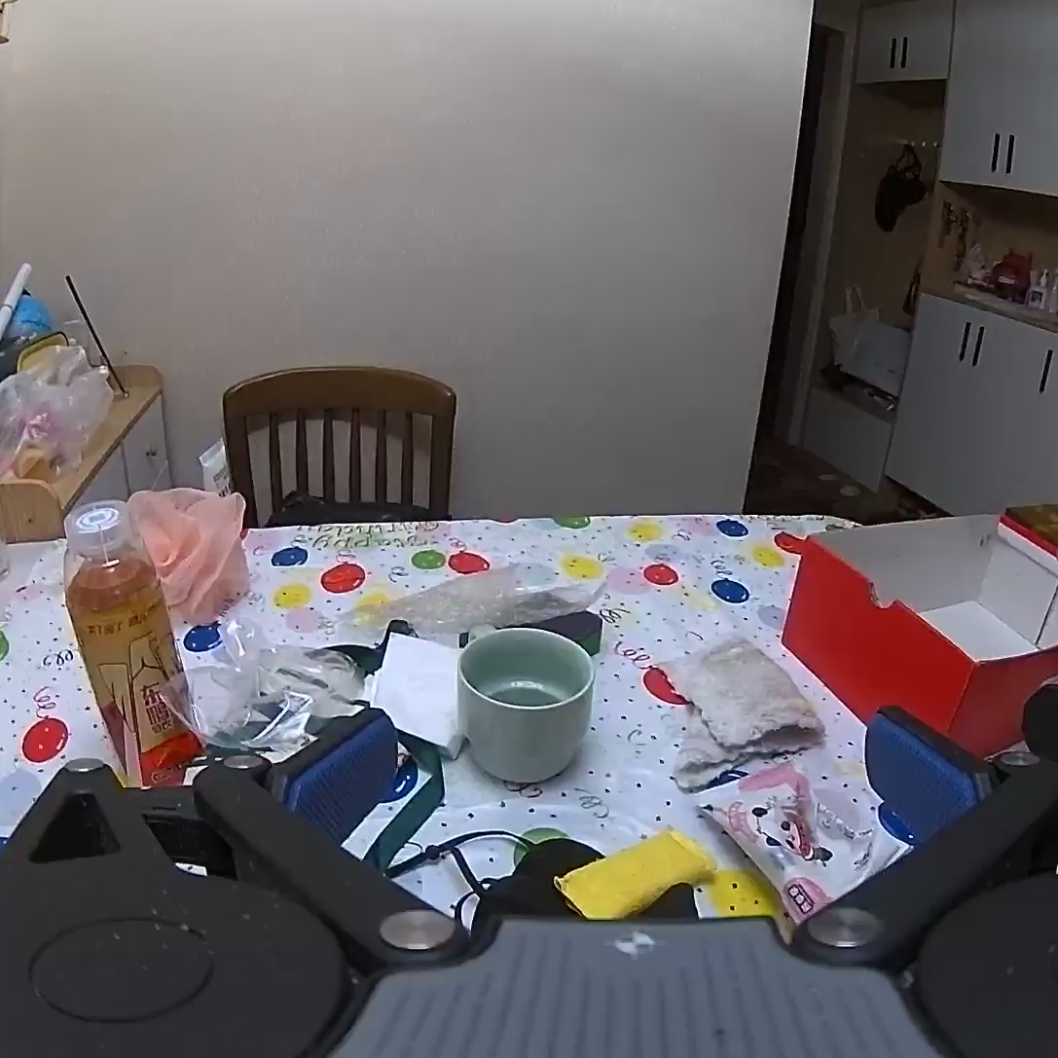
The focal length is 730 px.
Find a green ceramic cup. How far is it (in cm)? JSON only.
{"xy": [523, 684], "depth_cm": 51.2}
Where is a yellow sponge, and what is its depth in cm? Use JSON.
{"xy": [615, 887], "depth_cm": 37.4}
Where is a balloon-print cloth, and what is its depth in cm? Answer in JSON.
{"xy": [685, 579], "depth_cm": 75.3}
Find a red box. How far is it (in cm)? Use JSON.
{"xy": [858, 628], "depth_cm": 56.6}
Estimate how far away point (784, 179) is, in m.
1.454
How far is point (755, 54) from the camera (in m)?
1.298
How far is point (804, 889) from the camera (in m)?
0.358
